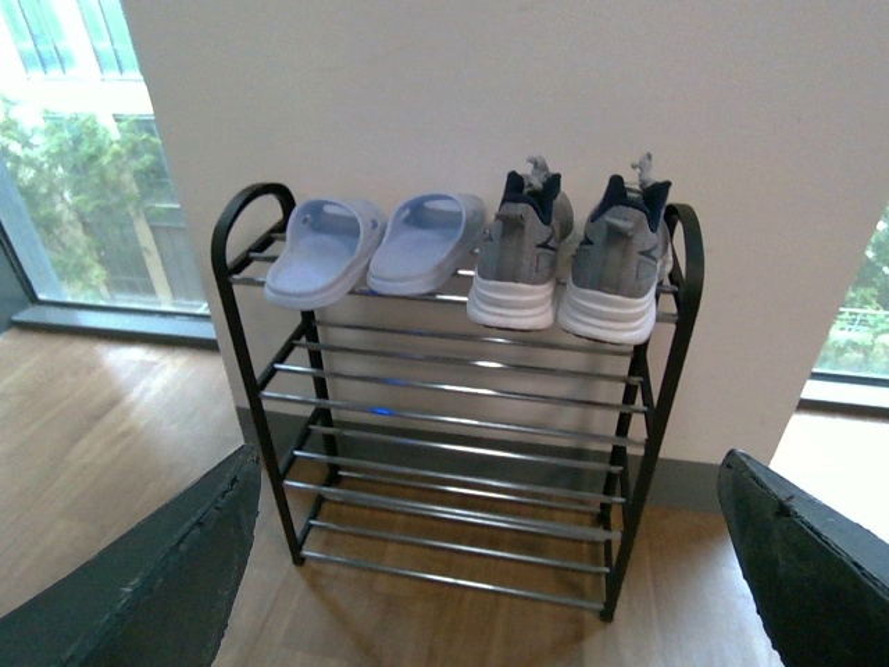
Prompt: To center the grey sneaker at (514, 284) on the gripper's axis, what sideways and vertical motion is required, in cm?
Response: 4.9 centimetres right; 12.2 centimetres down.

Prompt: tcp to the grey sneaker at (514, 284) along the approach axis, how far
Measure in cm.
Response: 34.9 centimetres.

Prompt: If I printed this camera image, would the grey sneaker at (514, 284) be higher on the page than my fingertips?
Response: Yes.

